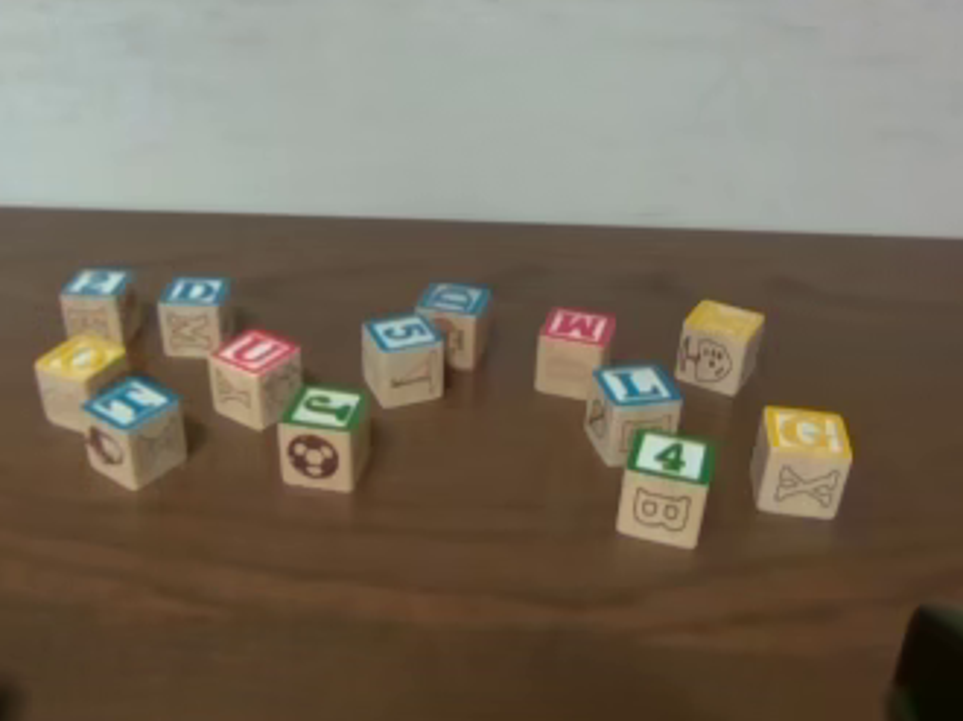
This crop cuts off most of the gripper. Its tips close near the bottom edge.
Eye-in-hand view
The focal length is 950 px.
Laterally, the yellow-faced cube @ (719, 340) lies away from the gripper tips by 15 centimeters right.
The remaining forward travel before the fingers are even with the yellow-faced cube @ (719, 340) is 33 centimeters.
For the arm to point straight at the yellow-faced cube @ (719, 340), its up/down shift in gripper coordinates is 10 centimeters down.
